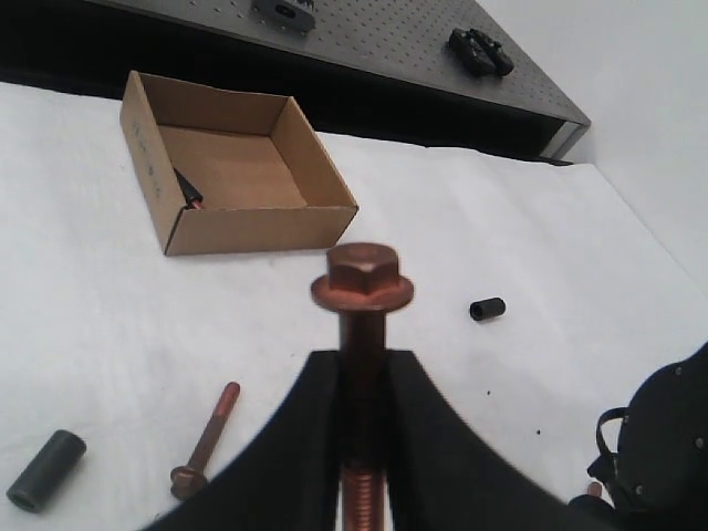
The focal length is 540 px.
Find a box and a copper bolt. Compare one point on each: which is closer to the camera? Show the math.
Box: at (238, 227), depth ≈ 39.9 cm
Copper bolt: at (362, 290), depth ≈ 9.9 cm
Comparison: 9.9 < 39.9
Closer: copper bolt
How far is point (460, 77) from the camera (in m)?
0.76
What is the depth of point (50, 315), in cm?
32.4
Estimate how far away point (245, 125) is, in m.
0.52
